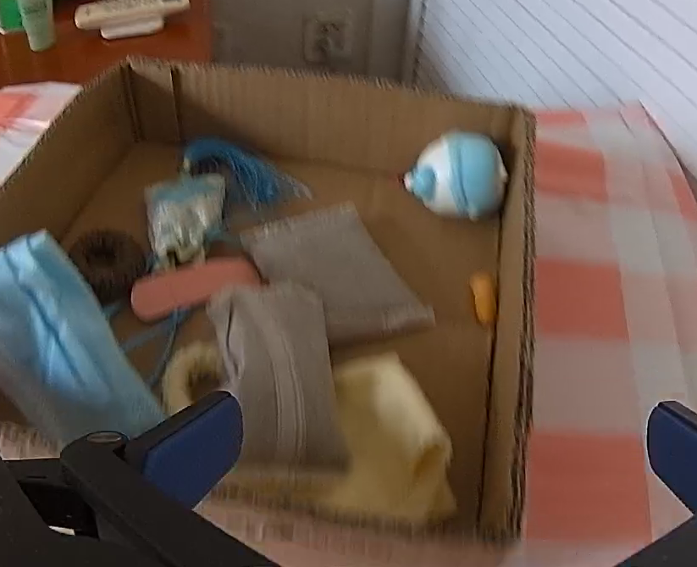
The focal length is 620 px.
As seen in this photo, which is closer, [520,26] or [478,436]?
[478,436]

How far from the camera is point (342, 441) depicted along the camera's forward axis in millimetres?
246

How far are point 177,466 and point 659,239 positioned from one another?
1.125ft

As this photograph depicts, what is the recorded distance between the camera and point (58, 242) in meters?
0.33

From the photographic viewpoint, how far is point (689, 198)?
39.2cm

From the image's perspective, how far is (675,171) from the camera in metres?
0.41

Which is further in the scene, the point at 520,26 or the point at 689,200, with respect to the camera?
the point at 520,26

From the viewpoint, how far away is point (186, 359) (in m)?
0.27

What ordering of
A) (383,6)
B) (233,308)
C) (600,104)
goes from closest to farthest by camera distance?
1. (233,308)
2. (600,104)
3. (383,6)

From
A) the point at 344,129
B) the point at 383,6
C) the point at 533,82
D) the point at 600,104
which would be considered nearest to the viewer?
the point at 344,129

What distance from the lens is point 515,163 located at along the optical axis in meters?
0.33

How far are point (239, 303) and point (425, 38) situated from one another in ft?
2.67

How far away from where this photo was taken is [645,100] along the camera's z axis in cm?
46.3

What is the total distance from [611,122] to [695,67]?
84mm

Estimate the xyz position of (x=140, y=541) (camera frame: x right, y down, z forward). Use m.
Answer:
(-0.026, 0.030, 0.068)

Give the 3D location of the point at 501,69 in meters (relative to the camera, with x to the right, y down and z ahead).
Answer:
(0.181, -0.260, 0.718)

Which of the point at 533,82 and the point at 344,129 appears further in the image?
the point at 533,82

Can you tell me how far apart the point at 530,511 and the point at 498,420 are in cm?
5.2

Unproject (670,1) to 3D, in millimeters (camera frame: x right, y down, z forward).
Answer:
(241, -218, 403)

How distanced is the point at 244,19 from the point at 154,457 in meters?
0.99

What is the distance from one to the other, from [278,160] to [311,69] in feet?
2.40

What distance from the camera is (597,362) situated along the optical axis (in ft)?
0.98

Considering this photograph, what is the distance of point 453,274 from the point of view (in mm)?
325
